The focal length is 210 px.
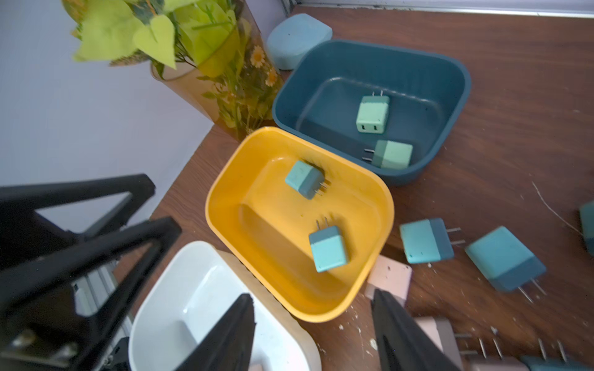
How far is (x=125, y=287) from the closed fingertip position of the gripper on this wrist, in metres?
0.11

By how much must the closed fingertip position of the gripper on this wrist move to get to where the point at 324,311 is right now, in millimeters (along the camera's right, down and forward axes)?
(18, 68, 117)

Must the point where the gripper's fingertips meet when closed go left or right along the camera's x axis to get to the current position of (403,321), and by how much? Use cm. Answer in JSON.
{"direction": "right", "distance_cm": 3.3}

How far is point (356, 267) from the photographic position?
0.880 ft

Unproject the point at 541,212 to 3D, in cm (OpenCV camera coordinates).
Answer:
(26.0, 2.6, 22.9)

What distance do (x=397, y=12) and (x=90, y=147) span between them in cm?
63.6

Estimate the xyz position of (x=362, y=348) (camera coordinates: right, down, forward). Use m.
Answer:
(0.063, 0.171, 0.235)

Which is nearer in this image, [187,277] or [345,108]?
[187,277]

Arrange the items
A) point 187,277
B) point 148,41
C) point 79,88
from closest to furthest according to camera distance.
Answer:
1. point 148,41
2. point 187,277
3. point 79,88

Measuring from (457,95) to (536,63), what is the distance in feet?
0.53

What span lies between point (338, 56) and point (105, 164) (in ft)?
1.54

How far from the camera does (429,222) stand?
233 millimetres

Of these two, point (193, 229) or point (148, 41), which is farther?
point (193, 229)

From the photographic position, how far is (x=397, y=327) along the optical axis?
0.227ft

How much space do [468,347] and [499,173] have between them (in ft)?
0.62

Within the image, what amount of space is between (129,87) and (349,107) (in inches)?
15.66

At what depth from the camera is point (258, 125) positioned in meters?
0.40

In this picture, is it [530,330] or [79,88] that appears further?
[79,88]

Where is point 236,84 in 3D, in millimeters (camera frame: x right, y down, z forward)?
(-103, -142, 309)

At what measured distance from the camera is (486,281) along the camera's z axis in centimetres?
22.1

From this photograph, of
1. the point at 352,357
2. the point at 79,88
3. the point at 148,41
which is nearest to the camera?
the point at 148,41

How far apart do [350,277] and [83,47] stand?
1.120 ft

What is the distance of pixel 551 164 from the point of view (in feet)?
0.80

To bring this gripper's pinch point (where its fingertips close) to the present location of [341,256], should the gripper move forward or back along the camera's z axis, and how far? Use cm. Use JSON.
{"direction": "forward", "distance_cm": 15.7}

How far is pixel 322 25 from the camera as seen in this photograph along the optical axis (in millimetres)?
444

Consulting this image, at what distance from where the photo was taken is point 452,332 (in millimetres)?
194

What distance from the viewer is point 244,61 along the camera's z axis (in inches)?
11.49
